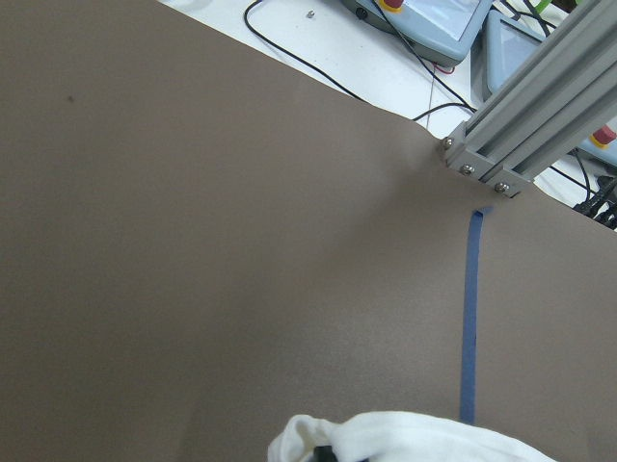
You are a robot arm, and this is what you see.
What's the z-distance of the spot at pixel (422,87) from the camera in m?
0.583
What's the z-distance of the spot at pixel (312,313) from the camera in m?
0.250
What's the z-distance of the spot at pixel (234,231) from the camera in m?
0.258
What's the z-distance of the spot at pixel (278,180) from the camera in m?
0.288
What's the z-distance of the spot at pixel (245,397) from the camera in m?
0.215
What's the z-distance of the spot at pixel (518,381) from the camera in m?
0.278
